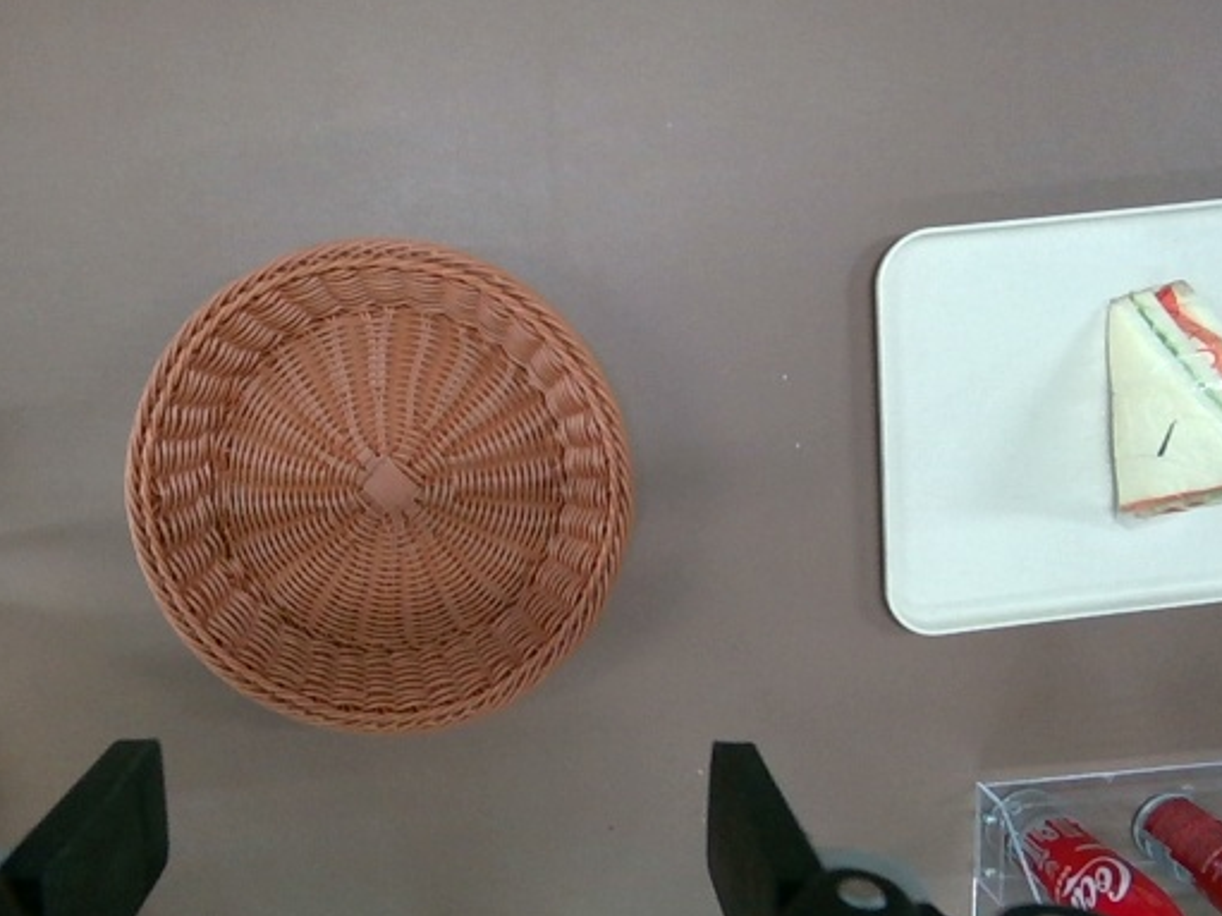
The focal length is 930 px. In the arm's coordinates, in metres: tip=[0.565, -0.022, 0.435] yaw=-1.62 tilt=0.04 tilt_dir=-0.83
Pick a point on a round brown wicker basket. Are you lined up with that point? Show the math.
Round brown wicker basket: pixel (376, 484)
Going straight down, the gripper lands at: (472, 450)
Offset right in the image ≈ -0.060 m
Offset up in the image ≈ -0.021 m
Image right, in the arm's axes = (cos(yaw), sin(yaw)) = (cos(-1.62), sin(-1.62)) = (-0.049, -0.999)
Image up, in the arm's axes = (-sin(yaw), cos(yaw)) = (0.999, -0.049)
Move = offset right × image right + offset up × image up = -0.060 × (-0.049, -0.999) + (-0.021) × (0.999, -0.049) = (-0.018, 0.061) m
New position = tip + move = (0.565, -0.022) + (-0.018, 0.061) = (0.547, 0.039) m
Length of the move = √((-0.018)² + 0.061²) = 0.064 m
Lined up (within 0.02 m)? 0.064 ≥ 0.02, so no
